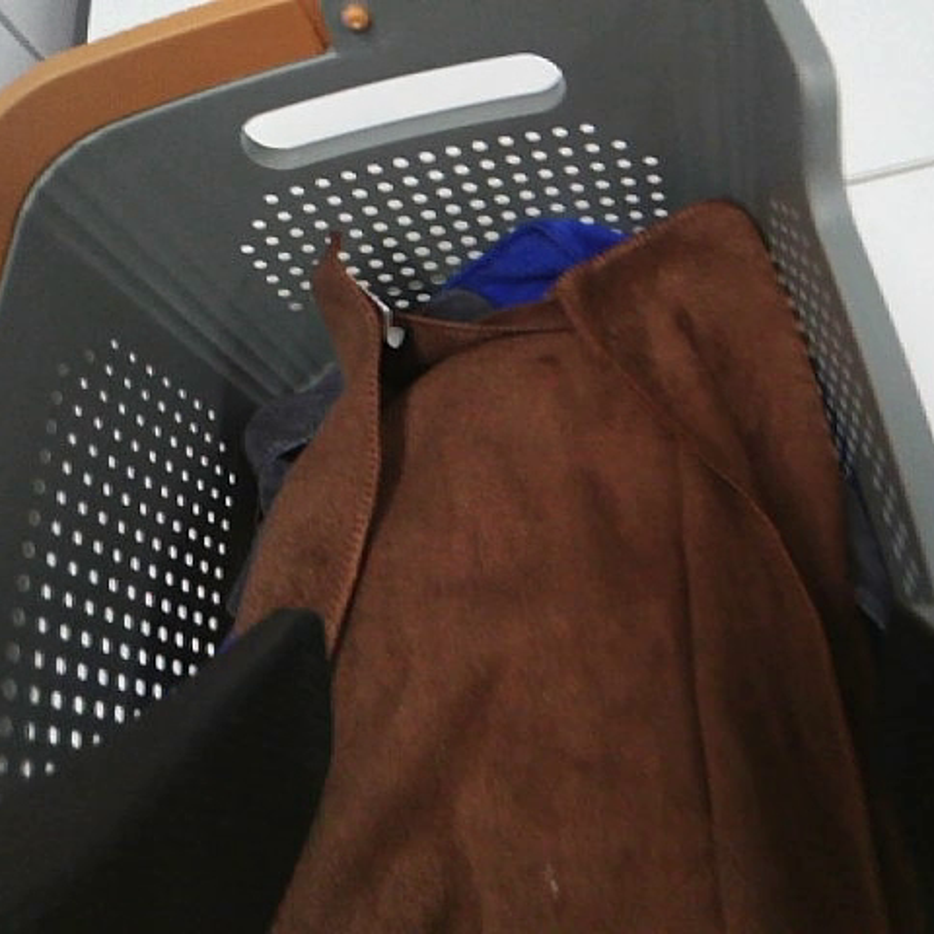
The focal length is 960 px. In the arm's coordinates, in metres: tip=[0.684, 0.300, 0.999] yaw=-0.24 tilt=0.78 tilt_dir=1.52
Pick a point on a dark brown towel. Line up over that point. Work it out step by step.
Dark brown towel: pixel (567, 645)
Going straight down, the gripper lands at: (690, 761)
Error right in the image ≈ -0.035 m
Error up in the image ≈ 0.032 m
Image right, in the arm's axes = (cos(yaw), sin(yaw)) = (cos(-0.24), sin(-0.24)) = (0.971, -0.238)
Image up, in the arm's axes = (-sin(yaw), cos(yaw)) = (0.238, 0.971)
Move = error right * image right + error up * image up = -0.035 * (0.971, -0.238) + 0.032 * (0.238, 0.971) = (-0.026, 0.039) m
Goal = tip + move = (0.684, 0.300) + (-0.026, 0.039) = (0.658, 0.339) m
Distance to move = sqrt((-0.026)^2 + 0.039^2) = 0.047 m
Lined up already (within 0.02 m)? 0.047 >= 0.02, so no
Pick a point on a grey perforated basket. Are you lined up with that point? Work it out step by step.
Grey perforated basket: pixel (139, 506)
Going straight down, the gripper lands at: (690, 761)
Error right in the image ≈ -0.199 m
Error up in the image ≈ 0.090 m
Image right, in the arm's axes = (cos(yaw), sin(yaw)) = (cos(-0.24), sin(-0.24)) = (0.971, -0.238)
Image up, in the arm's axes = (-sin(yaw), cos(yaw)) = (0.238, 0.971)
Move = error right * image right + error up * image up = -0.199 * (0.971, -0.238) + 0.090 * (0.238, 0.971) = (-0.172, 0.135) m
Goal = tip + move = (0.684, 0.300) + (-0.172, 0.135) = (0.512, 0.435) m
Distance to move = sqrt((-0.172)^2 + 0.135^2) = 0.219 m
Lined up (within 0.02 m)? 0.219 >= 0.02, so no
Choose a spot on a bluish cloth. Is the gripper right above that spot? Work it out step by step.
Bluish cloth: pixel (528, 263)
Going straight down, the gripper lands at: (690, 761)
Error right in the image ≈ -0.069 m
Error up in the image ≈ 0.206 m
Image right, in the arm's axes = (cos(yaw), sin(yaw)) = (cos(-0.24), sin(-0.24)) = (0.971, -0.238)
Image up, in the arm's axes = (-sin(yaw), cos(yaw)) = (0.238, 0.971)
Move = error right * image right + error up * image up = -0.069 * (0.971, -0.238) + 0.206 * (0.238, 0.971) = (-0.018, 0.216) m
Goal = tip + move = (0.684, 0.300) + (-0.018, 0.216) = (0.666, 0.516) m
Distance to move = sqrt((-0.018)^2 + 0.216^2) = 0.217 m
Lined up (within 0.02 m)? 0.217 >= 0.02, so no
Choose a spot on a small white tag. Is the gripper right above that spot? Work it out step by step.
Small white tag: pixel (395, 331)
Going straight down, the gripper lands at: (690, 761)
Error right in the image ≈ -0.109 m
Error up in the image ≈ 0.156 m
Image right, in the arm's axes = (cos(yaw), sin(yaw)) = (cos(-0.24), sin(-0.24)) = (0.971, -0.238)
Image up, in the arm's axes = (-sin(yaw), cos(yaw)) = (0.238, 0.971)
Move = error right * image right + error up * image up = -0.109 * (0.971, -0.238) + 0.156 * (0.238, 0.971) = (-0.069, 0.177) m
Goal = tip + move = (0.684, 0.300) + (-0.069, 0.177) = (0.615, 0.477) m
Distance to move = sqrt((-0.069)^2 + 0.177^2) = 0.190 m
Lined up (within 0.02 m)? 0.190 >= 0.02, so no
